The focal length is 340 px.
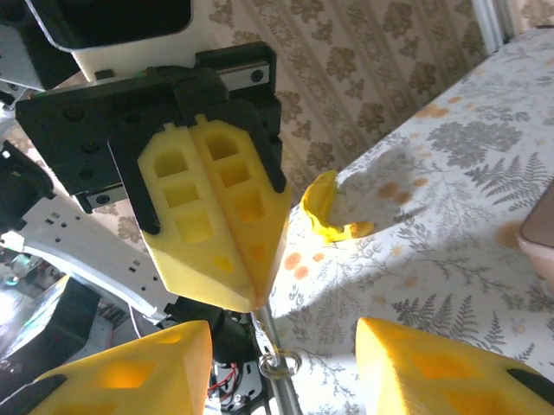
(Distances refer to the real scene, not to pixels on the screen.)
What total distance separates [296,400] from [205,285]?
368 millimetres

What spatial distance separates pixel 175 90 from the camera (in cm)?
12.2

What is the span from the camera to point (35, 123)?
0.367ft

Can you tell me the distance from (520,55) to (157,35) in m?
0.738

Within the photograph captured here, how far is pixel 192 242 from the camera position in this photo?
10.5 cm

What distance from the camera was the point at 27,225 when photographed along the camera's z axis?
1.191 ft

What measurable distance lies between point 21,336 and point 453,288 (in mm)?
773

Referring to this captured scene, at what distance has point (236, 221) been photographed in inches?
4.32

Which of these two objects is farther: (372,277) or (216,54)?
(372,277)

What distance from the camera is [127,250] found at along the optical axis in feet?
1.364

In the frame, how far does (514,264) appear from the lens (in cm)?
36.4

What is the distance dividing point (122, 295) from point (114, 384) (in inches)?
14.75

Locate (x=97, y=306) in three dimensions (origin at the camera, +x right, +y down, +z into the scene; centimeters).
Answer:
(-41.8, 22.8, 76.8)

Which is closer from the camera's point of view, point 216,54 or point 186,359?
point 186,359

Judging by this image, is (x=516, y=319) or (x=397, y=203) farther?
(x=397, y=203)

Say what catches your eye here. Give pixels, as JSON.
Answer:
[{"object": "key", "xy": [263, 341]}]

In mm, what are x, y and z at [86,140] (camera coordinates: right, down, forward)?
(-72, -25, 125)

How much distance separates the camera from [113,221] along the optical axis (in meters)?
0.715
